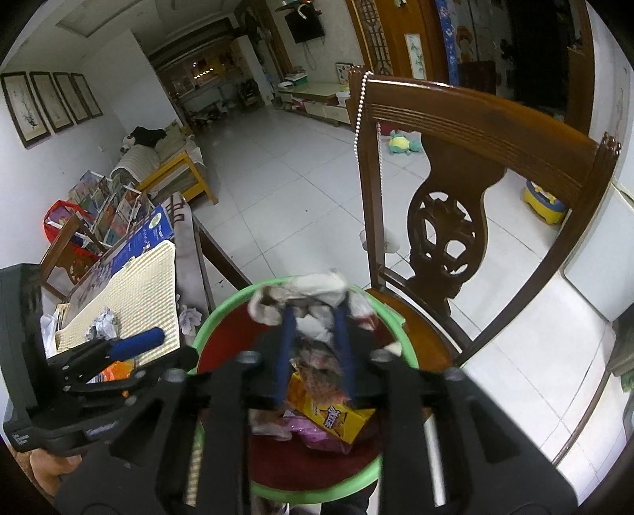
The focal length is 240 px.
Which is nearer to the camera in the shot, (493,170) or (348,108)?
(493,170)

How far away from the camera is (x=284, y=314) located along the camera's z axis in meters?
0.110

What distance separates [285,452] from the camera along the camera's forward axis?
27.1cm

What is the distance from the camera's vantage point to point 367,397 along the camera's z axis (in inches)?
2.54

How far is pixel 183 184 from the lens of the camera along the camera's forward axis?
192.4 centimetres

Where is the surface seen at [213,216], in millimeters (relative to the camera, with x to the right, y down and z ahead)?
(-873, -282, 1970)

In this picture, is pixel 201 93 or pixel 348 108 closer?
pixel 348 108

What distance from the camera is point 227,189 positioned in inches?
87.54

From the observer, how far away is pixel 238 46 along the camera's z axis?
10.725 ft

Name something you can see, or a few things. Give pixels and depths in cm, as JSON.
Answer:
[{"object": "yellow snack box", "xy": [333, 419], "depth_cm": 27.5}]

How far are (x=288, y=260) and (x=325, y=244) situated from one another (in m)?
0.227

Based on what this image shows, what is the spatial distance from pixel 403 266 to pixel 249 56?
15.415 feet

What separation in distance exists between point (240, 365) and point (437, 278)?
0.442 metres

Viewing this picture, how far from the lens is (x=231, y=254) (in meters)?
1.566

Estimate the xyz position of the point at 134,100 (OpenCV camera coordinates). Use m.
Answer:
(-2.598, -2.142, 2.281)

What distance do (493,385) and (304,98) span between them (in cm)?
327.9

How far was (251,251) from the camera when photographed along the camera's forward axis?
153.2cm

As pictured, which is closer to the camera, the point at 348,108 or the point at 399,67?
the point at 399,67
